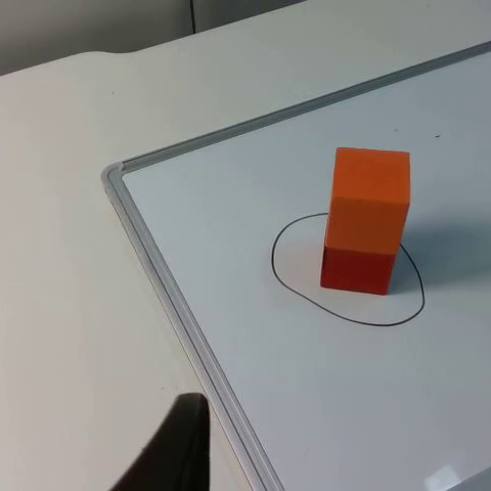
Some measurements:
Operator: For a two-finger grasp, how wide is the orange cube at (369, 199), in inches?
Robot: 1.9 inches
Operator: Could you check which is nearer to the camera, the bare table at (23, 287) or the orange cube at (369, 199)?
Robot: the orange cube
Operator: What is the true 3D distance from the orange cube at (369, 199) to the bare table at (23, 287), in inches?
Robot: 11.1 inches
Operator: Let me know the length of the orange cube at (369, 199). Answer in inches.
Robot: 4.3 inches
